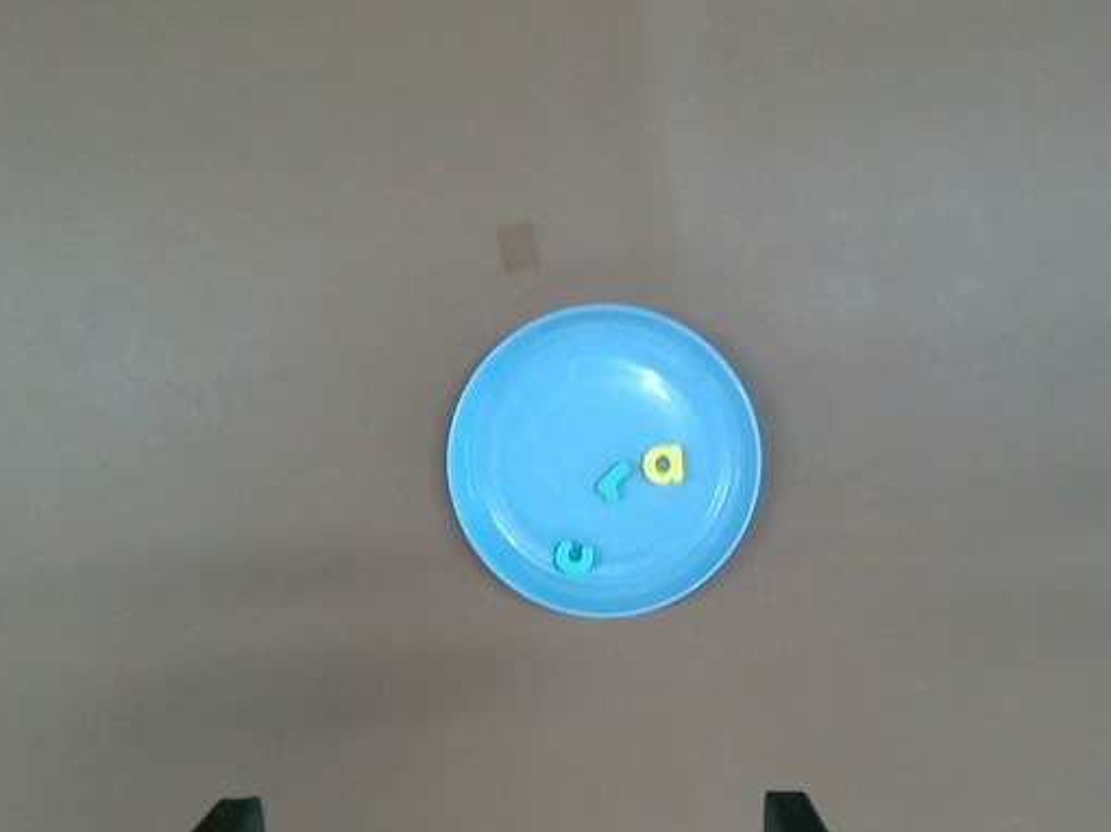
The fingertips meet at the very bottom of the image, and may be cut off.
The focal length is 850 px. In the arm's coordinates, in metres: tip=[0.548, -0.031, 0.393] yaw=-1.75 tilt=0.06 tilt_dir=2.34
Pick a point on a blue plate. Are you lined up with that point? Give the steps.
Blue plate: at (593, 530)
Where the gripper would land: (578, 508)
Gap right in the picture: about 0.010 m
Gap up in the picture: about -0.014 m
Picture right, in the arm's axes = (cos(yaw), sin(yaw)) = (cos(-1.75), sin(-1.75)) = (-0.178, -0.984)
Picture up, in the arm's axes = (-sin(yaw), cos(yaw)) = (0.984, -0.178)
Move = gap right * picture right + gap up * picture up = 0.010 * (-0.178, -0.984) + (-0.014) * (0.984, -0.178) = (-0.016, -0.007) m
Target = tip + move = (0.548, -0.031) + (-0.016, -0.007) = (0.532, -0.038) m
Length of the move = sqrt((-0.016)^2 + (-0.007)^2) = 0.017 m
Lined up (within 0.02 m)? 0.017 < 0.02, so yes
